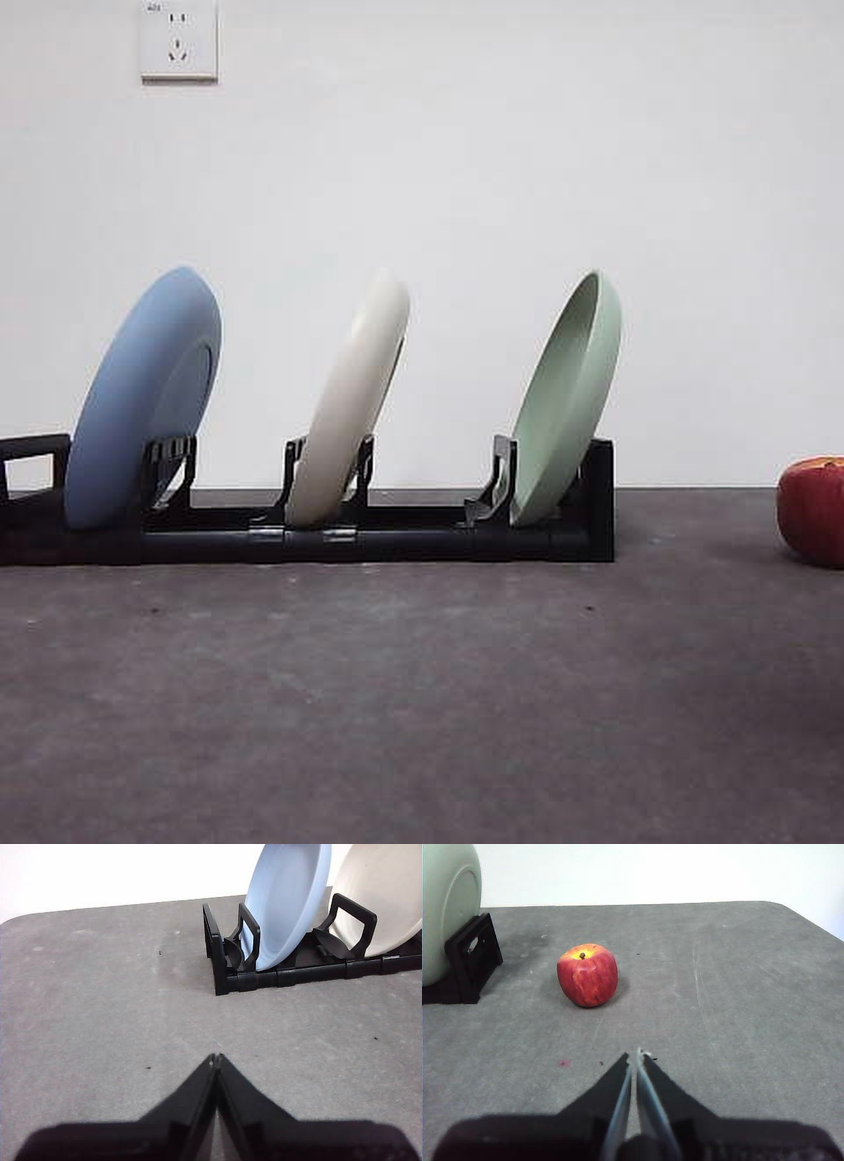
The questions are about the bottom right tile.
> Along the gripper's forward direction, how far do the fingertips have left to the green plate at (x=448, y=910) in cm? Answer in a sentence.
Ignoring sideways offset, the green plate at (x=448, y=910) is ahead of the fingertips along the gripper's pointing direction by 22.5cm.
> Along the gripper's forward direction, how far do the fingertips have left to the apple at (x=587, y=975) in cm? Answer in a sentence.
Ignoring sideways offset, the apple at (x=587, y=975) is ahead of the fingertips along the gripper's pointing direction by 20.6cm.
> Q: in the gripper's frame, how should the end effector translate to align with the green plate at (x=448, y=910) in cm? Answer in a sentence.
The in-plane displacement between the gripper axis and the green plate at (x=448, y=910) amounts to 20.7cm to the left and 4.7cm up.
> How far to the left or right of where the gripper is pointing is the apple at (x=587, y=975) in cm? Answer in a sentence.
The side offset from the fingertips to the apple at (x=587, y=975) works out to 5.6cm to the left.
